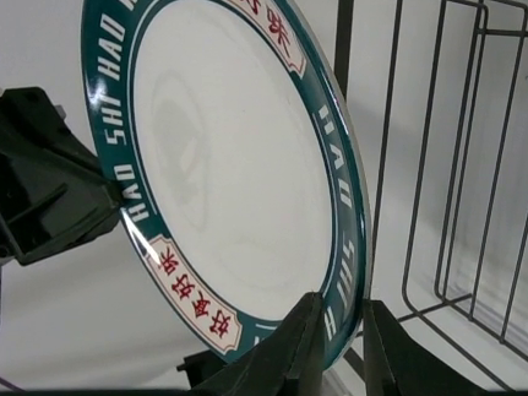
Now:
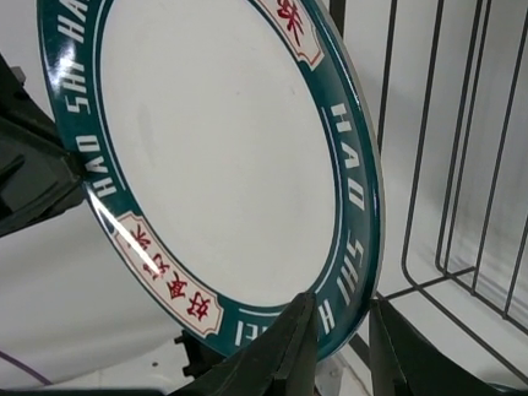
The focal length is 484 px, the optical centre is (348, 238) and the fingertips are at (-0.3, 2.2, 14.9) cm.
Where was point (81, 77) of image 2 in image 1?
[118, 112]
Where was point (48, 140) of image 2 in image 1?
[89, 170]
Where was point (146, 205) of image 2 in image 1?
[174, 227]
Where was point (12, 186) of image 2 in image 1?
[53, 213]
